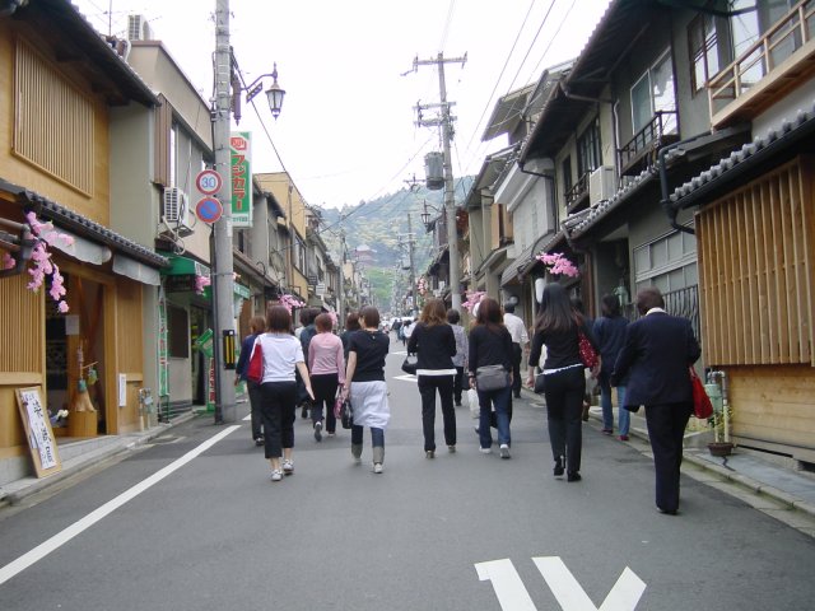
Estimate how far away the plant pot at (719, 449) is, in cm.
867.2
